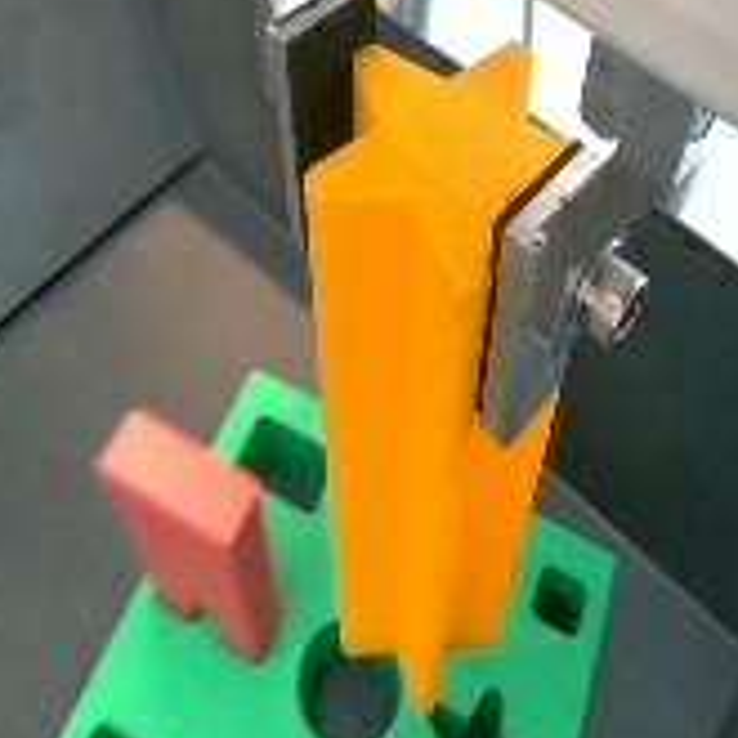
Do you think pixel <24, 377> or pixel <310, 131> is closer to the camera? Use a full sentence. Looking at pixel <24, 377> and pixel <310, 131>, the camera sits closer to pixel <310, 131>.
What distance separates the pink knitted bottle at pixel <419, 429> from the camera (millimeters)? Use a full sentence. No pink knitted bottle in view, so I can't say.
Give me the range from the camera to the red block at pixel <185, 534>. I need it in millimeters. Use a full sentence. Seen from the camera, the red block at pixel <185, 534> lies at a depth of 280 millimeters.
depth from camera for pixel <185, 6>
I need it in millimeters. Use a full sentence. Pixel <185, 6> appears at a camera distance of 535 millimeters.
